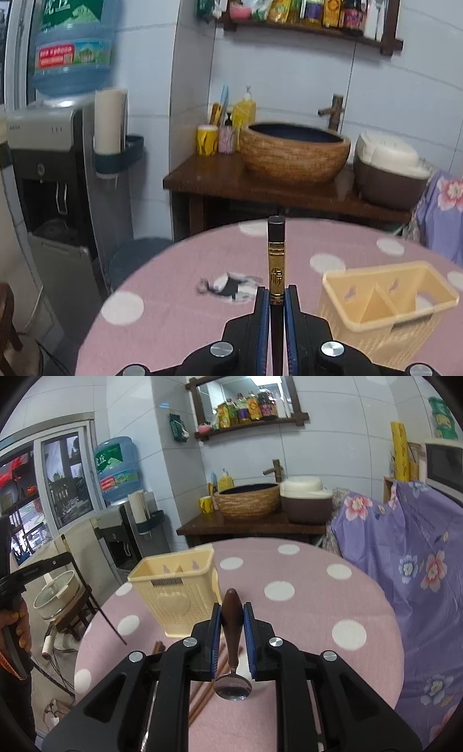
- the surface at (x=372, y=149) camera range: 74 centimeters
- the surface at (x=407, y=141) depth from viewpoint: 110 centimeters
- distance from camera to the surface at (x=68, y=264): 81 centimeters
